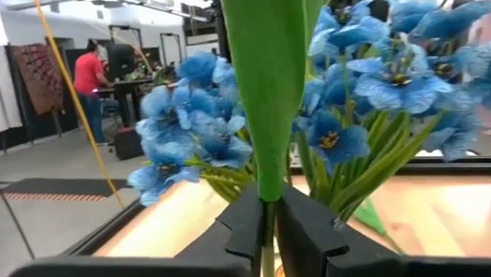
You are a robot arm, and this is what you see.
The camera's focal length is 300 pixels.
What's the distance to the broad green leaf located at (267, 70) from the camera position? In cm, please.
Approximately 7.8 cm.
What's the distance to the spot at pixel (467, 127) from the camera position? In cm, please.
Approximately 14.0 cm.
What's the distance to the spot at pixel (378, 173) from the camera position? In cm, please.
Approximately 15.6 cm.
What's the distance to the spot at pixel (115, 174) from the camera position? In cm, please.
Approximately 347.5 cm.
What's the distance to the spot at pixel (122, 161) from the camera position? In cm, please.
Approximately 393.8 cm.
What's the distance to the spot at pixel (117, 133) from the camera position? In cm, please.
Approximately 393.4 cm.
